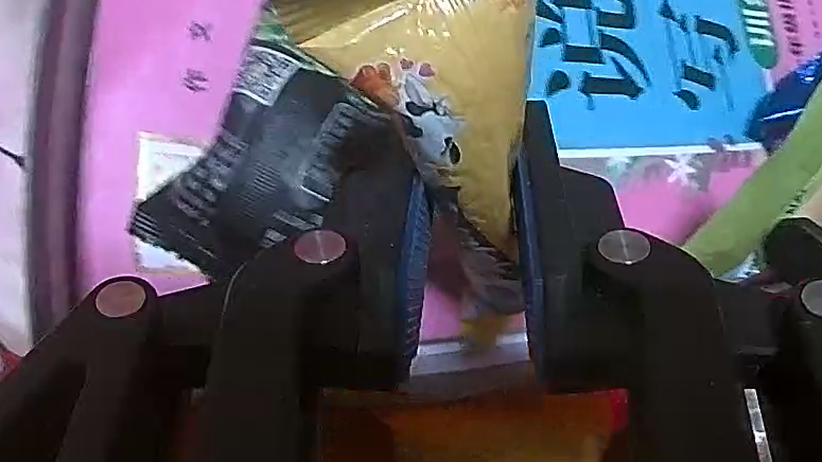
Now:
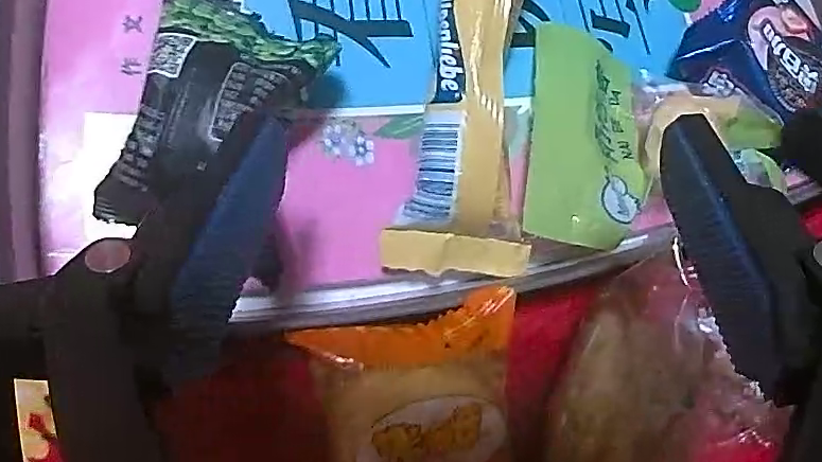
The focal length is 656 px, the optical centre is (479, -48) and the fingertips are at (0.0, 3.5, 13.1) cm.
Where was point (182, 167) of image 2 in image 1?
[257, 209]
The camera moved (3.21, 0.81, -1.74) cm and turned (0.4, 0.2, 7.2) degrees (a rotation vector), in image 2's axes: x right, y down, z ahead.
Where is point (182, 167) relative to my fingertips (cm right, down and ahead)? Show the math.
Same point in image 1: (257, 209)
Lens distortion: too large to triangulate
Depth ≈ 12.8 cm
Right of the camera ≈ -6.5 cm
Down from the camera ≈ 4.7 cm
From the fingertips = (right, down, depth) - fingertips = (-6.5, 4.7, 12.8) - (0.0, 3.5, 13.1) = (-6.5, 1.2, -0.3) cm
Between the fingers? no
